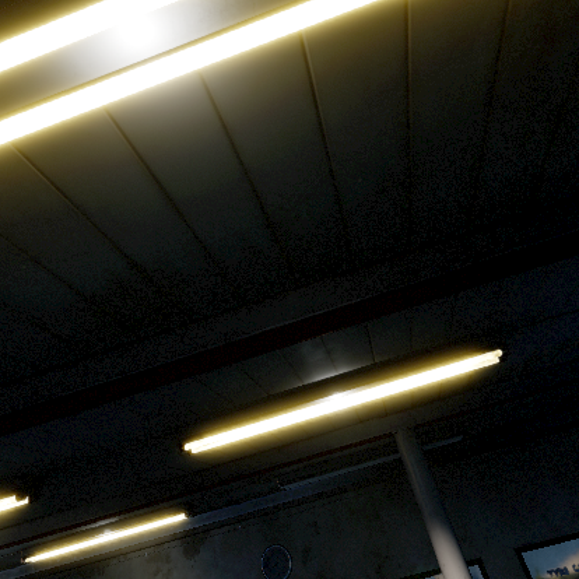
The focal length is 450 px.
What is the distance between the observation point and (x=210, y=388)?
361 cm

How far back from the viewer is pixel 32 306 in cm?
215

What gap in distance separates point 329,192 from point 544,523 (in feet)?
28.5

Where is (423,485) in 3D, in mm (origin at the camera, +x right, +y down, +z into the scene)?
(1494, 2184, 5366)

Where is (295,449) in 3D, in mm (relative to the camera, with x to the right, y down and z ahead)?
(62, 1965, 5826)

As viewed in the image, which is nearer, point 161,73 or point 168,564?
point 161,73

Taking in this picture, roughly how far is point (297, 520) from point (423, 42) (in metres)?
9.25

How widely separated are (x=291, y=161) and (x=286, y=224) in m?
0.39

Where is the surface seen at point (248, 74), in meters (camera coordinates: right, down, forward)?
(-0.13, -0.69, 1.37)

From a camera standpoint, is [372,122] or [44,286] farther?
[44,286]

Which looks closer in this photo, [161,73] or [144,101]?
[161,73]

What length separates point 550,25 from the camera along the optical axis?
58.3 inches

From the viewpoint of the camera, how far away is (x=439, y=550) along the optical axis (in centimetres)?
510

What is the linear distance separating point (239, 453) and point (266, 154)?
4799 mm

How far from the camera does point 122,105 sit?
1351mm

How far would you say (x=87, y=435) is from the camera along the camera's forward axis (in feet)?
12.8

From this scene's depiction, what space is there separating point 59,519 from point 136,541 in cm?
382

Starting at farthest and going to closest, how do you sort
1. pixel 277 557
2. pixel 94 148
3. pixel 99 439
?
pixel 277 557, pixel 99 439, pixel 94 148

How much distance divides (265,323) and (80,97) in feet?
5.37

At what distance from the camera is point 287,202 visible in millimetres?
1934

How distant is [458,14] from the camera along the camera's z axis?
1362 millimetres

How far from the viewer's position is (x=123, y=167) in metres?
1.56

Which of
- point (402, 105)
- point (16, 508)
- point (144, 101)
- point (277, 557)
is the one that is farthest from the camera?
point (277, 557)
